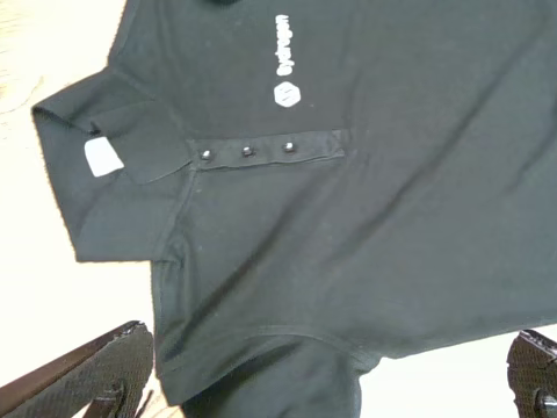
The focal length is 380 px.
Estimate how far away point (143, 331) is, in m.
0.094
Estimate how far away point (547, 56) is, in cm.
42.4
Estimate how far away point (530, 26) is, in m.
0.426
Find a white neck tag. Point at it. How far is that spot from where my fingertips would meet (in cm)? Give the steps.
Where the fingertips would meet: at (329, 343), depth ≈ 9.5 cm
White neck tag: at (102, 156), depth ≈ 33.2 cm
Forward = object depth - fingertip depth = 33.2 - 9.5 = 23.7 cm
Right of the fingertips ≈ -20.4 cm
Down from the fingertips ≈ -8.2 cm
Distance = √(forward² + right² + down²) = √(23.7² + (-20.4)² + (-8.2)²) = 32.3 cm
